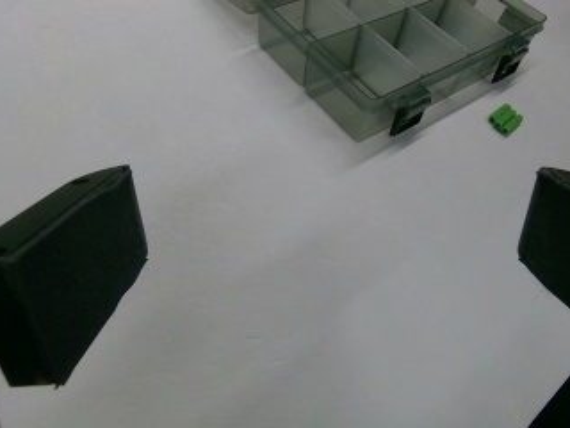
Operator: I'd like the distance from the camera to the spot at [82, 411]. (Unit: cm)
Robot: About 16.8 centimetres.
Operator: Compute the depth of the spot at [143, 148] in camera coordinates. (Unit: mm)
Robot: Roughly 247 millimetres.
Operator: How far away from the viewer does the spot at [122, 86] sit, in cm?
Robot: The spot at [122, 86] sits about 27.5 centimetres away.
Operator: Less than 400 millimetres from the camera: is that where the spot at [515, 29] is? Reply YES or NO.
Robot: YES
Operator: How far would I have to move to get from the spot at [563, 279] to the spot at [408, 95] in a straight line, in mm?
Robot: I'd say 190 millimetres.
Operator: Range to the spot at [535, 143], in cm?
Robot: 27.6 centimetres, roughly.
